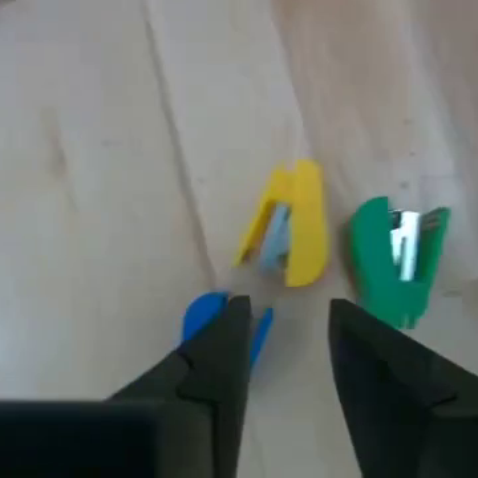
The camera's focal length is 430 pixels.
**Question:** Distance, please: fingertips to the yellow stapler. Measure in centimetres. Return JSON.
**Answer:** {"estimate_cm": 2.8}

